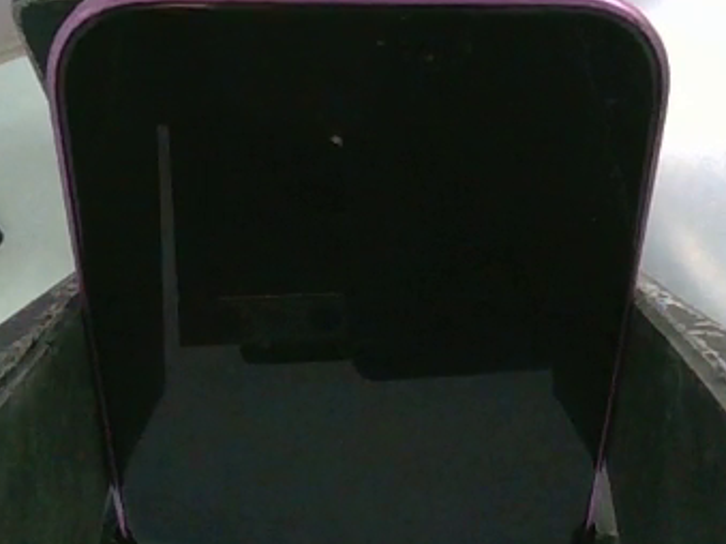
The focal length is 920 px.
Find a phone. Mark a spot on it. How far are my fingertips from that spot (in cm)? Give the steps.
Where the fingertips would meet: pixel (368, 272), depth: about 14.9 cm
Phone: pixel (360, 148), depth: about 11.1 cm
Ahead = object depth - fingertip depth = 11.1 - 14.9 = -3.8 cm
Right of the fingertips: about 0.0 cm
Down from the fingertips: about -1.9 cm
Total distance = sqrt(ahead^2 + right^2 + down^2) = sqrt((-3.8)^2 + 0.0^2 + (-1.9)^2) = 4.2 cm
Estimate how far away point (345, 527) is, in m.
0.140
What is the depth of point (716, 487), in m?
0.094
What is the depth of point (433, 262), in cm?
11.9
